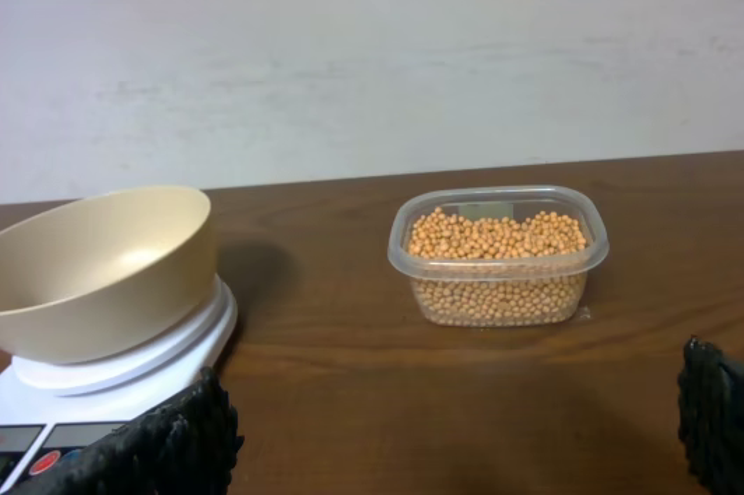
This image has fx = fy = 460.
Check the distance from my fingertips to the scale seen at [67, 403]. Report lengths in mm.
324
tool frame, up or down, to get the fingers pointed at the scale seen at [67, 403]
down
